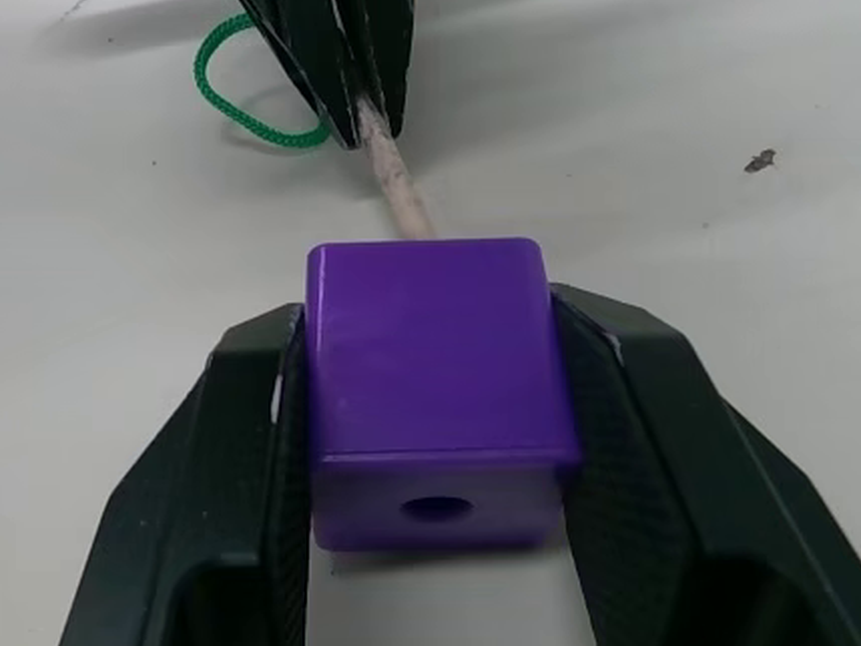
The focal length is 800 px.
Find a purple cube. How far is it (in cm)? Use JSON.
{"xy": [442, 384], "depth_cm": 8.3}
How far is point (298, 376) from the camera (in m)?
0.08
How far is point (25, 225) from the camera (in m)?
0.14
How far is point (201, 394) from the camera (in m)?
0.07
